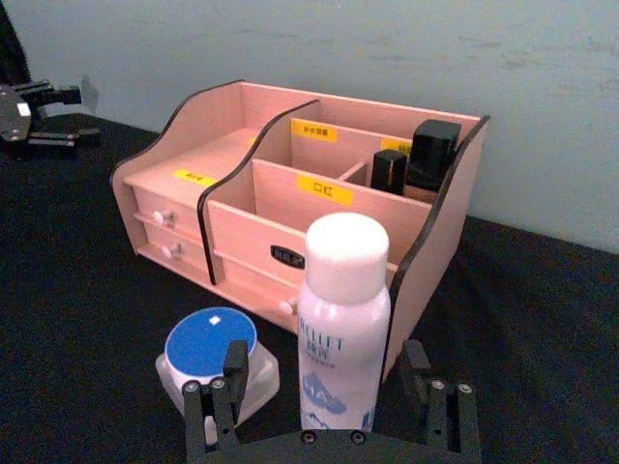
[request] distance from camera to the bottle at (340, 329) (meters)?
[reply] 0.162 m.
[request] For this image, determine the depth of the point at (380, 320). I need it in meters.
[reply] 0.168 m.
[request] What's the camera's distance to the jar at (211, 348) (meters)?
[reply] 0.222 m.
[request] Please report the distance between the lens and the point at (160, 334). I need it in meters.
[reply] 0.302 m.
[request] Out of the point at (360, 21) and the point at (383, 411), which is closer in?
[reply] The point at (383, 411).
